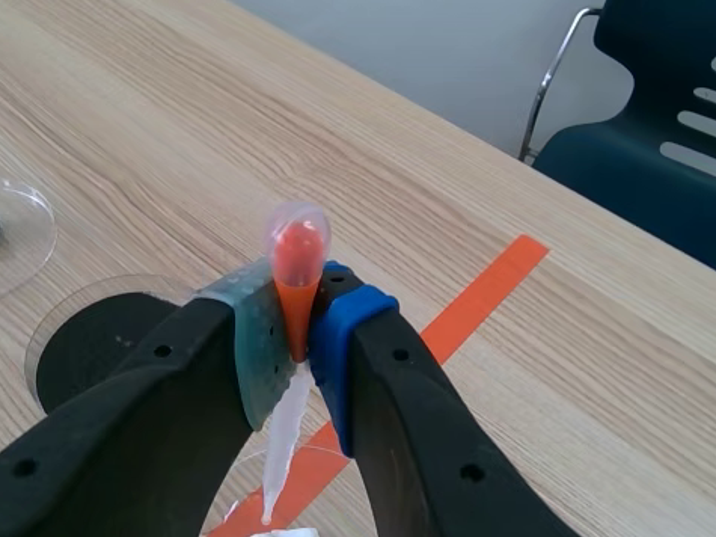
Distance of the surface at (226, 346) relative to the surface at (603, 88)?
40.1 inches

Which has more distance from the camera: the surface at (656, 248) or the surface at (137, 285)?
the surface at (656, 248)

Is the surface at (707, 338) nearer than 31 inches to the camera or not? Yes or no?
yes

